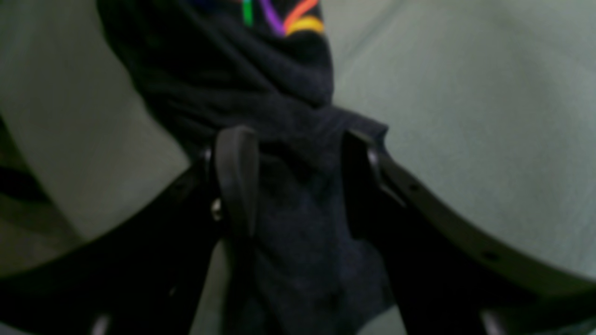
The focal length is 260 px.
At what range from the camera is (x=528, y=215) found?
0.17m

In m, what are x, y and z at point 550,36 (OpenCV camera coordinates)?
(0.187, -0.098, 0.186)

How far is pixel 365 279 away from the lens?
14.7 cm

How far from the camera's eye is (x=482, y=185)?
0.583 ft

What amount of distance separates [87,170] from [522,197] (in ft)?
1.01

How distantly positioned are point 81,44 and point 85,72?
0.91 inches

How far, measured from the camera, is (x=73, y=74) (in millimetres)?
190

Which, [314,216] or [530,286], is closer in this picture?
[530,286]

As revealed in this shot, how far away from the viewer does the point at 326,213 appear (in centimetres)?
15.3

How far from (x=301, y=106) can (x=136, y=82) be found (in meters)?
0.12

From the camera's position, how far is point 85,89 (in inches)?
7.40

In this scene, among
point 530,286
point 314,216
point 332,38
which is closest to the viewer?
point 530,286

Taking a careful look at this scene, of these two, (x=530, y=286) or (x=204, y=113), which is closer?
(x=530, y=286)

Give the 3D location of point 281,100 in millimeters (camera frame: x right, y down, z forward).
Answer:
(-11, -42, 160)

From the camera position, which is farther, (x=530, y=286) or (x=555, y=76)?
(x=555, y=76)

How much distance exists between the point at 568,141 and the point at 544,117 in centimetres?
2.4

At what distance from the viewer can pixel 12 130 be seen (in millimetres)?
185

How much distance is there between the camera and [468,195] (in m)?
0.18

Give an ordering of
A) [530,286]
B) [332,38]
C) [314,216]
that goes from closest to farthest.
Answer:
[530,286]
[314,216]
[332,38]

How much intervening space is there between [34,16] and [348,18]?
0.25 meters

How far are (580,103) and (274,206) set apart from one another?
23.1cm

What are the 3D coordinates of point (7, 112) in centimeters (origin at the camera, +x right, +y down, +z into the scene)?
(-21.8, -4.1, 18.6)

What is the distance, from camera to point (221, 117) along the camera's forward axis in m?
0.16
